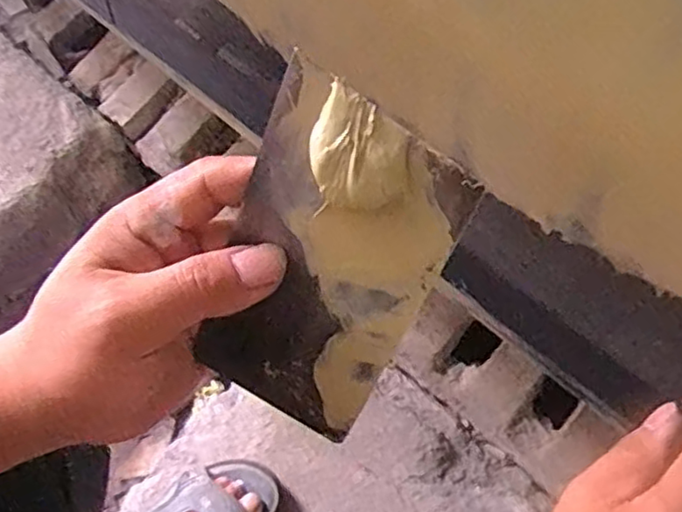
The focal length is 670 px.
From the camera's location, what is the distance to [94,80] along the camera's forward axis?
3.406 feet

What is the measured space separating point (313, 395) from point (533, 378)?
0.593 m

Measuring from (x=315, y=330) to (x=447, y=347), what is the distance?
23.94 inches

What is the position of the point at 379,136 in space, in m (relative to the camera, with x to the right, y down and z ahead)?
(0.012, -0.037, 0.209)

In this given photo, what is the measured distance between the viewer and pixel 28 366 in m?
0.229

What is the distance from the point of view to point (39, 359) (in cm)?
22.7

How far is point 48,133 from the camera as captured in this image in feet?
3.082

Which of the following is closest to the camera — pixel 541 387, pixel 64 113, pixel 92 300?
pixel 92 300

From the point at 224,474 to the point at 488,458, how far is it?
0.302 meters

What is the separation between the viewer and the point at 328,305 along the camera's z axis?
24.8 cm

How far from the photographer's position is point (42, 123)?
0.951 meters

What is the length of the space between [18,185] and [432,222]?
84.9cm

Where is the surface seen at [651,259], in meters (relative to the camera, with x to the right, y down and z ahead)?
(0.131, 0.001, 0.285)

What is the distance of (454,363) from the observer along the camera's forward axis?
842mm

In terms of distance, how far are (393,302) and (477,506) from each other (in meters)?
0.575

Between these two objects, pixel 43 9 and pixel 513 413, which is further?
pixel 43 9

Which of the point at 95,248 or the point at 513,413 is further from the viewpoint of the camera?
the point at 513,413

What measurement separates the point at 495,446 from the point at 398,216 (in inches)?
25.17

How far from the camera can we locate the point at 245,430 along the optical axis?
30.99 inches

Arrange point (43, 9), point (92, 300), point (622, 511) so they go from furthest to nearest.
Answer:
point (43, 9), point (622, 511), point (92, 300)

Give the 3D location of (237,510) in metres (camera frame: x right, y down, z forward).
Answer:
(-0.108, 0.265, 0.695)

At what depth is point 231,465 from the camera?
730 millimetres

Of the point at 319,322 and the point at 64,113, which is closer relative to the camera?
the point at 319,322
